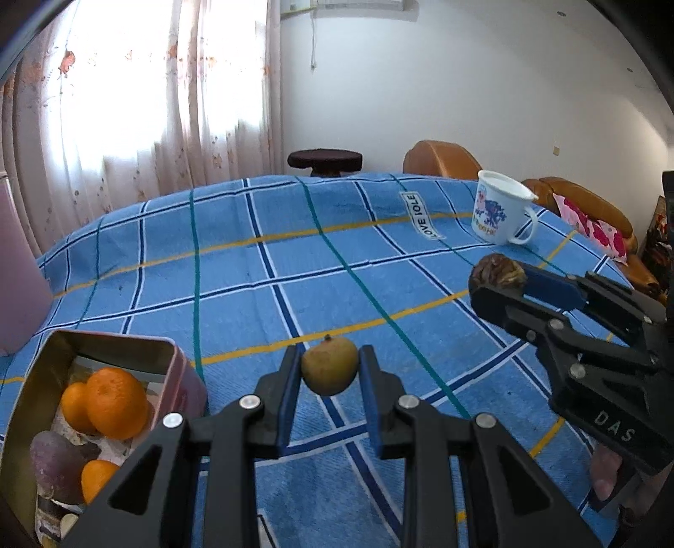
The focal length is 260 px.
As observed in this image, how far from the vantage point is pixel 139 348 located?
0.424 ft

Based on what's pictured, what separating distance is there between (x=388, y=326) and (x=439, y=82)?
8.280 feet

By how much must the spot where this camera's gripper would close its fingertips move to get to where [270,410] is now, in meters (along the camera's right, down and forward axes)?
(-0.019, 0.005, -0.054)

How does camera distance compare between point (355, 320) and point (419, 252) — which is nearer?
point (355, 320)

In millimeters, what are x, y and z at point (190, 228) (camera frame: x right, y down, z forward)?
(-175, -76, 285)

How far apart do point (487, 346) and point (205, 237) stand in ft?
1.058

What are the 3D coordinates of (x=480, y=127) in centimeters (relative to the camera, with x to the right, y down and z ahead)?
(141.9, -151.5, 175.9)

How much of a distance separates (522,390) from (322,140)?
8.214 ft

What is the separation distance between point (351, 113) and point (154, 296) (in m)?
2.401

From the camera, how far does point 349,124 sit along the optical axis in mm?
2029

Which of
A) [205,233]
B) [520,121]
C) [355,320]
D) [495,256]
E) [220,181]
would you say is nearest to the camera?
[495,256]

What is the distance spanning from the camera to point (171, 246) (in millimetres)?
274

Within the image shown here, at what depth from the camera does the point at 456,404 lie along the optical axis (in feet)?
0.482

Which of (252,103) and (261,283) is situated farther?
(252,103)

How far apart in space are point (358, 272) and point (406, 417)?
7.81 inches

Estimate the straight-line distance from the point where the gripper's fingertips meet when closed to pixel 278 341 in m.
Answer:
0.069

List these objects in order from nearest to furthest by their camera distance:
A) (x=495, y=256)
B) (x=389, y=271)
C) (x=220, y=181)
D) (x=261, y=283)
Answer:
(x=495, y=256) < (x=261, y=283) < (x=389, y=271) < (x=220, y=181)

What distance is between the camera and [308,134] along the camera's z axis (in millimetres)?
2130

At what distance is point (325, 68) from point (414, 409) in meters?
2.626

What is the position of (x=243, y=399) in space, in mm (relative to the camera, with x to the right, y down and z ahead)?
(-29, 38, 78)

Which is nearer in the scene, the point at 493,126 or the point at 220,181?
the point at 220,181

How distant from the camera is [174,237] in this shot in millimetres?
277

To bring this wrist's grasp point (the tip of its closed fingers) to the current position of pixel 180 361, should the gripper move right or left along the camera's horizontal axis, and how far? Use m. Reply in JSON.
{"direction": "left", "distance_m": 0.082}

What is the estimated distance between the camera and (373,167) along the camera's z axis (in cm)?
223.7

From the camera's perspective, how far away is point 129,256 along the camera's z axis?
0.256m

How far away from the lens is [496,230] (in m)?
0.328

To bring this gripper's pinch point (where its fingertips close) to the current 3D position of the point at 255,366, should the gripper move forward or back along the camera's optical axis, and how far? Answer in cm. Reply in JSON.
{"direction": "forward", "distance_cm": 3.9}
